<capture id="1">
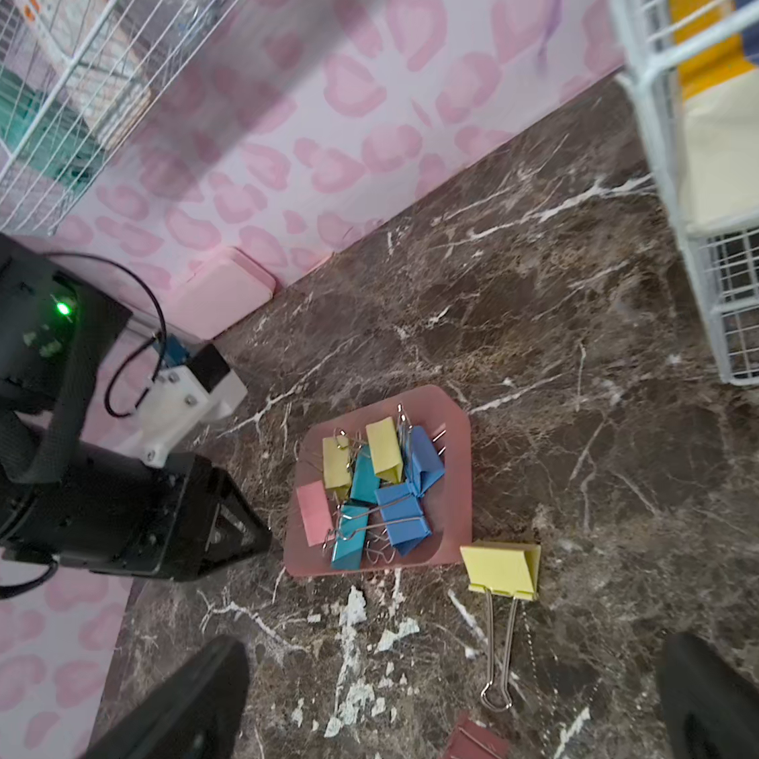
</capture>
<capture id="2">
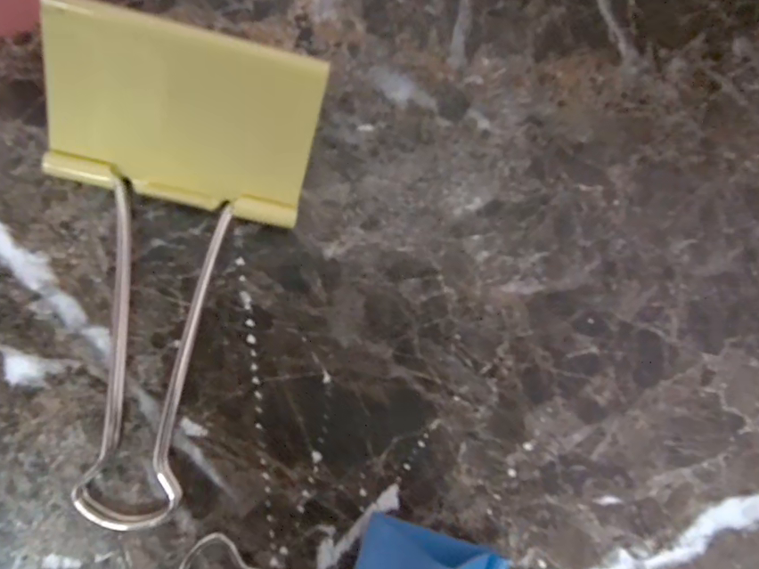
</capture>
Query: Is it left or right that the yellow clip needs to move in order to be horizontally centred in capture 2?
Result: right
